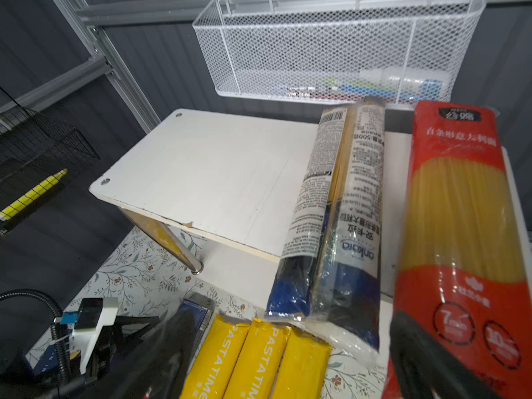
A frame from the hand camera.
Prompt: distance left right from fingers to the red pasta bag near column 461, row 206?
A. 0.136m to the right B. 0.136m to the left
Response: A

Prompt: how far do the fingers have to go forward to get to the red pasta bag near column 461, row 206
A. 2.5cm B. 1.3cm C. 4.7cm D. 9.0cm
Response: D

